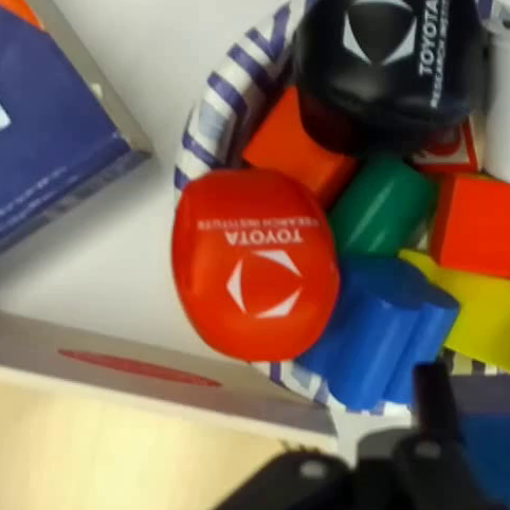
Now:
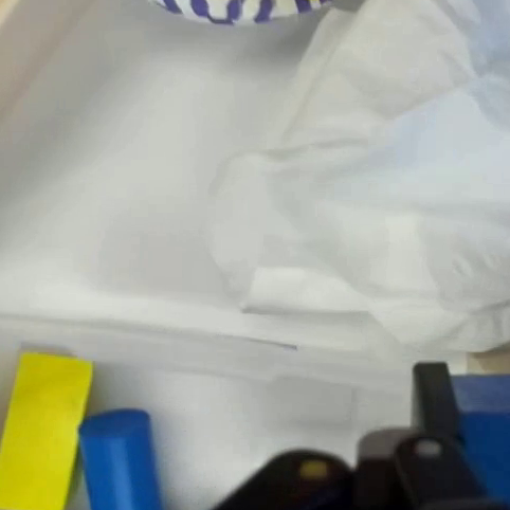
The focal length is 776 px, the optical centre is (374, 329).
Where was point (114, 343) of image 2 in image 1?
out of view
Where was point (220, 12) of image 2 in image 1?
hidden
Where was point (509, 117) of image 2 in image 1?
out of view
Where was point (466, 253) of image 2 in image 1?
out of view
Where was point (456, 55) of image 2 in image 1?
out of view
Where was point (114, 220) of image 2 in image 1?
out of view
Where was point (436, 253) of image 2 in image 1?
out of view
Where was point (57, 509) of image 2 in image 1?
out of view
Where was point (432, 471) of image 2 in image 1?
on the gripper
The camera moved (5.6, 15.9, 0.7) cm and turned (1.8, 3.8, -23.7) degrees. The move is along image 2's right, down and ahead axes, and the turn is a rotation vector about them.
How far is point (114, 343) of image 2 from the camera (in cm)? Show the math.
Match in image 1: out of view, so can't triangulate
Estimated depth: about 33.9 cm
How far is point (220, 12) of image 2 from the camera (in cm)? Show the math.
Match in image 1: hidden, so can't triangulate
Estimated depth: about 28.1 cm
